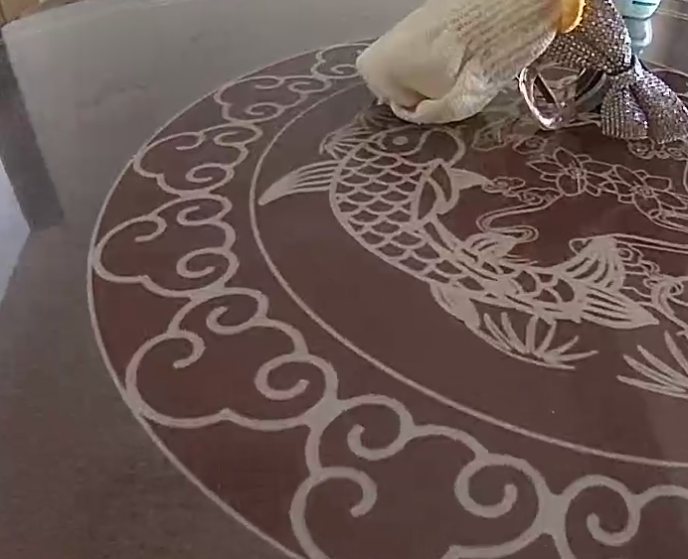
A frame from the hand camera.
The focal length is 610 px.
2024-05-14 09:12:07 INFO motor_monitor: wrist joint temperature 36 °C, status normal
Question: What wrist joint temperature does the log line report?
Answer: 36 °C

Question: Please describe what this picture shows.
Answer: A shiny brown tabletop decorated with a pale fish, flowers and a border of swirling clouds has a cream knit item and a sparkly silver-grey bow near its top edge.

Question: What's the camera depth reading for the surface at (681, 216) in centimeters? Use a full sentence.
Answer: The distance from the camera to the surface at (681, 216) is 20.5cm.

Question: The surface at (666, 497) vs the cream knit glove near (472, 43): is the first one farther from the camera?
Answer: no

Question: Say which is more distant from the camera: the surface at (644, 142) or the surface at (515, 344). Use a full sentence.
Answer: For the surface at (644, 142) versus the surface at (515, 344), the deeper object is the surface at (644, 142).

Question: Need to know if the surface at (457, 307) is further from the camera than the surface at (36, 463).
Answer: yes

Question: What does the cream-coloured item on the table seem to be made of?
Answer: Knitted fabric

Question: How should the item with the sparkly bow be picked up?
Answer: Grip it gently and lift it straight up, so the bow's sparkly surface isn't scraped or crushed.

